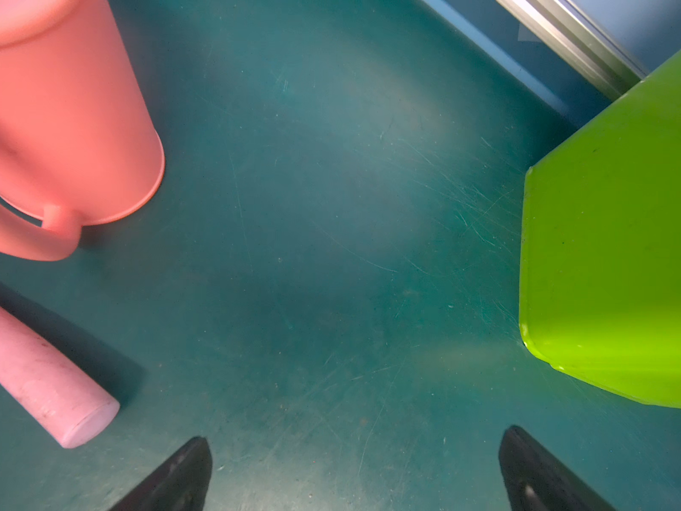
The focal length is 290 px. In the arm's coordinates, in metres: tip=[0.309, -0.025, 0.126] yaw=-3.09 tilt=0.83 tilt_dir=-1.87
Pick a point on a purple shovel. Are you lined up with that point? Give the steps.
Purple shovel: pixel (56, 392)
Spot straight below the gripper: (289, 412)
Gap right in the image ≈ -0.116 m
Gap up in the image ≈ 0.016 m
Image right, in the arm's axes = (cos(yaw), sin(yaw)) = (cos(-3.09), sin(-3.09)) = (-0.999, -0.052)
Image up, in the arm's axes = (-sin(yaw), cos(yaw)) = (0.052, -0.999)
Move = gap right × image right + gap up × image up = -0.116 × (-0.999, -0.052) + 0.016 × (0.052, -0.999) = (0.117, -0.010) m
New position = tip + move = (0.309, -0.025) + (0.117, -0.010) = (0.426, -0.035) m
Length of the move = √(0.117² + (-0.010)²) = 0.117 m
Lined up (within 0.02 m)? 0.117 ≥ 0.02, so no
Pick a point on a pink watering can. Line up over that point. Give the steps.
Pink watering can: pixel (51, 132)
Spot straight below the gripper: (289, 412)
Gap right in the image ≈ -0.117 m
Gap up in the image ≈ 0.114 m
Image right, in the arm's axes = (cos(yaw), sin(yaw)) = (cos(-3.09), sin(-3.09)) = (-0.999, -0.052)
Image up, in the arm's axes = (-sin(yaw), cos(yaw)) = (0.052, -0.999)
Move = gap right × image right + gap up × image up = -0.117 × (-0.999, -0.052) + 0.114 × (0.052, -0.999) = (0.123, -0.108) m
New position = tip + move = (0.309, -0.025) + (0.123, -0.108) = (0.432, -0.133) m
Length of the move = √(0.123² + (-0.108)²) = 0.164 m
Already lined up (within 0.02 m)? 0.164 ≥ 0.02, so no
